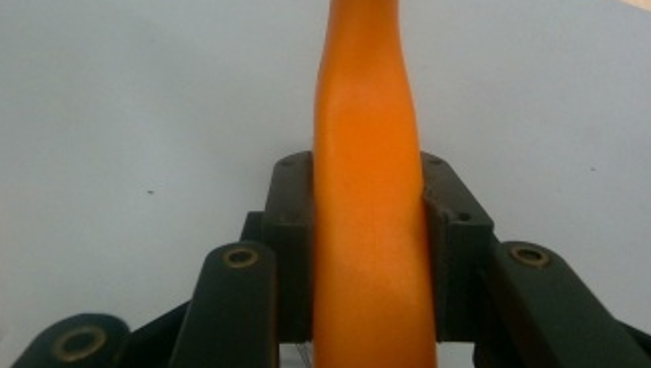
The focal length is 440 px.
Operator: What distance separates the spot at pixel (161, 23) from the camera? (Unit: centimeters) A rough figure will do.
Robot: I'd say 21 cm.
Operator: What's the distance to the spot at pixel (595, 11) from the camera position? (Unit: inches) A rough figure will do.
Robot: Looks like 8 in.
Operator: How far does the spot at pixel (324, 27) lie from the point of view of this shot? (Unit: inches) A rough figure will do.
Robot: 8 in from the camera.
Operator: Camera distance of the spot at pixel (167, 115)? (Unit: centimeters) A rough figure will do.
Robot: The depth is 19 cm.
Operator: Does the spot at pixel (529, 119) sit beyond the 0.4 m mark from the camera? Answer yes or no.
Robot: no
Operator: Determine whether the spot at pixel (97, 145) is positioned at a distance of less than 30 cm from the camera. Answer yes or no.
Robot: yes
